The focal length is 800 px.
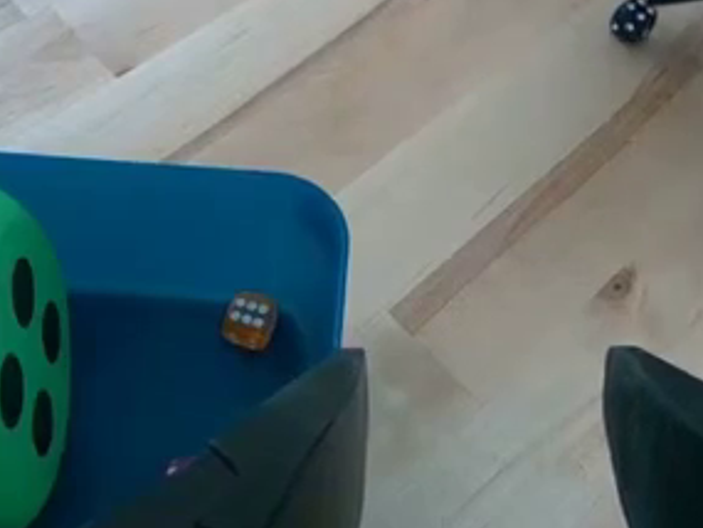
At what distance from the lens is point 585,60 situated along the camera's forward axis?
31.6cm

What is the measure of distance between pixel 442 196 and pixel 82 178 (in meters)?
0.126

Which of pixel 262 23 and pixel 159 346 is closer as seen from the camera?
pixel 159 346

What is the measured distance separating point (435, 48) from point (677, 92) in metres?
0.100

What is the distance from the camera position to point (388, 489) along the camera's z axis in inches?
9.55

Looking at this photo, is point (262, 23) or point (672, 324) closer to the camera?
point (672, 324)

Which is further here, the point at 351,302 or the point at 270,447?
the point at 351,302

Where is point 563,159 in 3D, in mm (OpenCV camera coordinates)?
(80, -40, 295)

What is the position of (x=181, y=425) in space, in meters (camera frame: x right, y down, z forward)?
(-0.051, 0.048, 0.247)

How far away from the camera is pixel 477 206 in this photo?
0.935ft

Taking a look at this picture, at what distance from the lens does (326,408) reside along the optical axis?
86 mm

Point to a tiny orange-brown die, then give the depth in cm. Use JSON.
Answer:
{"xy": [250, 319], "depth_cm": 24.8}

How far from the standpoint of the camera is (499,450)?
24.9 centimetres

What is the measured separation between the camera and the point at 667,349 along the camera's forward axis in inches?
10.47

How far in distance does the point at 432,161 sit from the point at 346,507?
215mm

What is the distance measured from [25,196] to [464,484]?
150 millimetres

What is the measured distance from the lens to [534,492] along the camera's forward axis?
24.4cm

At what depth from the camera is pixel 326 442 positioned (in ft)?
0.255
